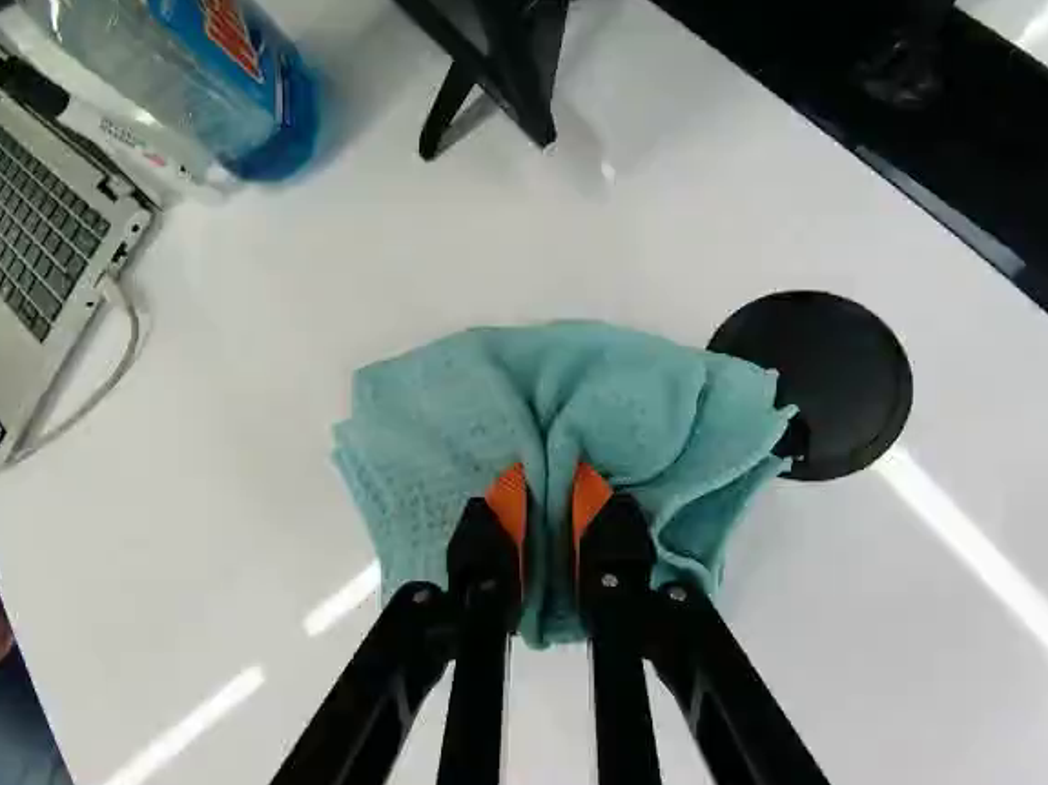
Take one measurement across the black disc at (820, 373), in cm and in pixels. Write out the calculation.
Real size ≈ 8.7 cm
Edge pixels: (774, 294), (872, 462)
Size in pixels = √((872 − 774)² + (462 − 294)²) = 194 px
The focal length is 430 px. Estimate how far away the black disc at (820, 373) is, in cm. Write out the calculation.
Depth = focal length × real size ÷ size in pixels = 430 × 8.7 ÷ 194 = 19.3 cm
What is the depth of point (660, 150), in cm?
22.9
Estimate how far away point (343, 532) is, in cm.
24.0
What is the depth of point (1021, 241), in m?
0.193
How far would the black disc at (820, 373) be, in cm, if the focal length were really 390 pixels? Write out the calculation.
Depth = focal length × real size ÷ size in pixels = 390 × 8.7 ÷ 194 = 17.5 cm
